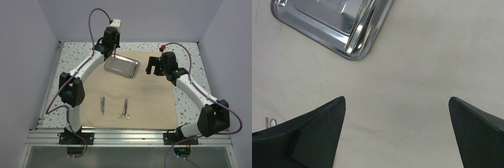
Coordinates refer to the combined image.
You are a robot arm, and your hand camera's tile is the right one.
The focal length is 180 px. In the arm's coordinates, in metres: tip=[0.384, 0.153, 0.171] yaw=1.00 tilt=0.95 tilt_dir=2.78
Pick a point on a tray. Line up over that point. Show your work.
Tray: at (303, 12)
Going straight down, the gripper lands at: (424, 94)
Gap right in the image ≈ -0.236 m
Gap up in the image ≈ 0.161 m
Image right, in the arm's axes = (cos(yaw), sin(yaw)) = (cos(1.00), sin(1.00)) = (0.540, 0.841)
Image up, in the arm's axes = (-sin(yaw), cos(yaw)) = (-0.841, 0.540)
Move = gap right · image right + gap up · image up = -0.236 · (0.540, 0.841) + 0.161 · (-0.841, 0.540) = (-0.263, -0.112) m
Target = tip + move = (0.384, 0.153) + (-0.263, -0.112) = (0.121, 0.041) m
Distance to move = √((-0.263)² + (-0.112)²) = 0.286 m
Lined up already (within 0.02 m)? 0.286 ≥ 0.02, so no
